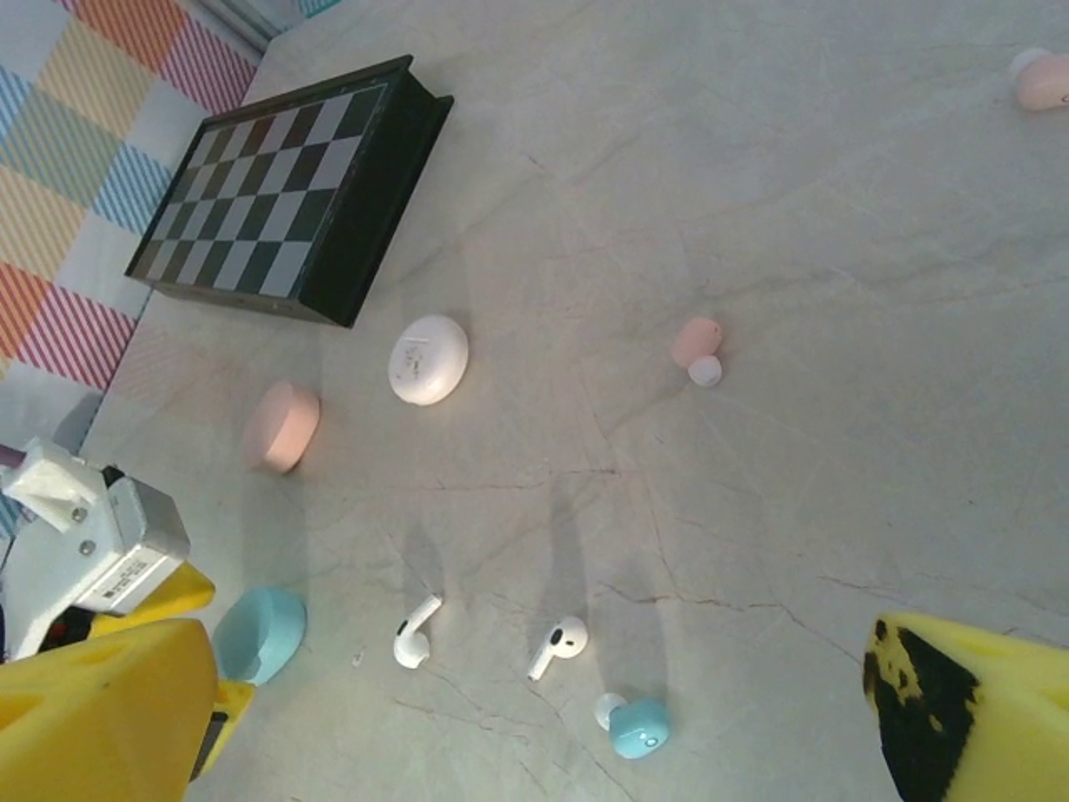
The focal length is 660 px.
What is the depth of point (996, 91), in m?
0.229
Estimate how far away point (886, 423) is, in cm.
21.2
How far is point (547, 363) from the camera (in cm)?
31.3
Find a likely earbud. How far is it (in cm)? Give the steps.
Position in the image: (565, 639)
Opposite edges: (529, 677), (583, 623)
Apparent size = √((583 - 529)² + (677 - 623)²) = 76 px
Physical size ≈ 3.0 cm
Distance = focal length × physical size / apparent size = 660 × 3.0 / 76 = 26.1 cm
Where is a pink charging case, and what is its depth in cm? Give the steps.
Position in the image: (279, 430)
Opposite edges: (260, 468), (301, 387)
Apparent size = √((301 - 260)² + (468 - 387)²) = 91 px
Physical size ≈ 5.4 cm
Distance = focal length × physical size / apparent size = 660 × 5.4 / 91 = 39.2 cm
